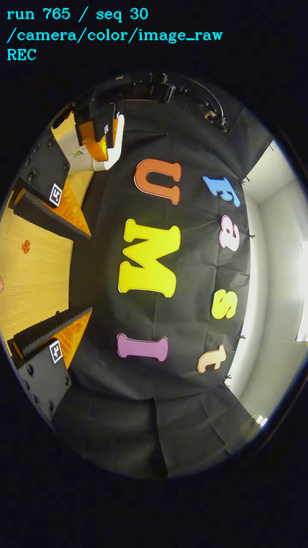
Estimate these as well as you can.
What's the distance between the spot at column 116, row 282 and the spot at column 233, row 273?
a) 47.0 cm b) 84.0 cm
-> b
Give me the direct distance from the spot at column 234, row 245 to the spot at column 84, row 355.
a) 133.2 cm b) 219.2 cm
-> a
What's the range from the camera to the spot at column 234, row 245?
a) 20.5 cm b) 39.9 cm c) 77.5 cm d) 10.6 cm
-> c
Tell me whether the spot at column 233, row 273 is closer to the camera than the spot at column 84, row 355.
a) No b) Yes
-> a
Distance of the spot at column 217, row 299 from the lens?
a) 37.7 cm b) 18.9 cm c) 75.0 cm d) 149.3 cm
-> c
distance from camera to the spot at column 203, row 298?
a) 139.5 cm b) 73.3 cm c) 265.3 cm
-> b
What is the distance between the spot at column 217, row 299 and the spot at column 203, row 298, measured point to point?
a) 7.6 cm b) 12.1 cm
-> b
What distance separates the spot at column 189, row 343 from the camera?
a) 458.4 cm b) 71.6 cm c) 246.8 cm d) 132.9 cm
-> b
